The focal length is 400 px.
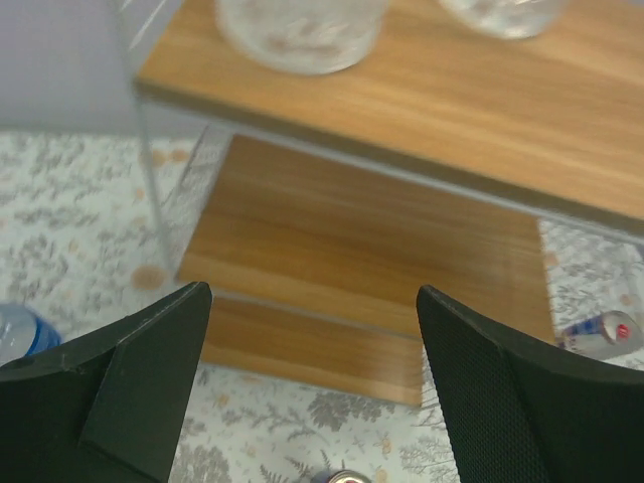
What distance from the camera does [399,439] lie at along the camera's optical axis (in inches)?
19.18

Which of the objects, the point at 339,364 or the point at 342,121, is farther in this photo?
the point at 339,364

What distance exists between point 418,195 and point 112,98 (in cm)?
48.7

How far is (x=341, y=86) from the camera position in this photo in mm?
148

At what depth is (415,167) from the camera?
145mm

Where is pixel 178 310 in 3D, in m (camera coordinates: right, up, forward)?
(-0.042, -0.020, 0.121)

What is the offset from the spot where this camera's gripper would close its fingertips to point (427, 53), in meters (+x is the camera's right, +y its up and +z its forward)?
(0.050, 0.101, 0.021)

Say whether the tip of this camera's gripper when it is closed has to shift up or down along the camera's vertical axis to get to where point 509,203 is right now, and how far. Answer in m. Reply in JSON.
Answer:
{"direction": "up", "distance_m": 0.034}

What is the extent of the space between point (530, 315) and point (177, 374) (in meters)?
0.285

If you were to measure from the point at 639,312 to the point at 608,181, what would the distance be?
2.240 feet

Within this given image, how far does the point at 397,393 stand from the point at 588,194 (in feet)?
1.340

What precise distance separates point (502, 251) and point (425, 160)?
0.232 m

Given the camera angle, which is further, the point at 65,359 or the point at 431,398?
the point at 431,398

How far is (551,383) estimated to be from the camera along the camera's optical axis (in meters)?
0.063

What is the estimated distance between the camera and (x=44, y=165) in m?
0.567

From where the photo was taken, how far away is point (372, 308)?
28.7cm

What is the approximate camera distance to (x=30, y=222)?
1.713ft

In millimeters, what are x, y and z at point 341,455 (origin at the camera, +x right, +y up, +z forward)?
(33, -249, 465)

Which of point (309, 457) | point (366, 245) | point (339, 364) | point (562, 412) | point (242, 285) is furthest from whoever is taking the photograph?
point (339, 364)

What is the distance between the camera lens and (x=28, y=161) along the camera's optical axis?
0.565m

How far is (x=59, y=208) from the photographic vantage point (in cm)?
54.0

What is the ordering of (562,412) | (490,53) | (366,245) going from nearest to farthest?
(562,412) → (490,53) → (366,245)

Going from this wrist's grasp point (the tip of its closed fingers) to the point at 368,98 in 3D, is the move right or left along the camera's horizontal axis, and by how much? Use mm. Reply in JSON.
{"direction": "right", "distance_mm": 22}

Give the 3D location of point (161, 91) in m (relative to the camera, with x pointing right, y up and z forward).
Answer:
(-0.053, 0.054, 0.137)

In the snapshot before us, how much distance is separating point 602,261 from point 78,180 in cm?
87.7

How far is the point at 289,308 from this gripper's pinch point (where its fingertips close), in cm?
13.5

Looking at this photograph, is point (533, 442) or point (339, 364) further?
point (339, 364)
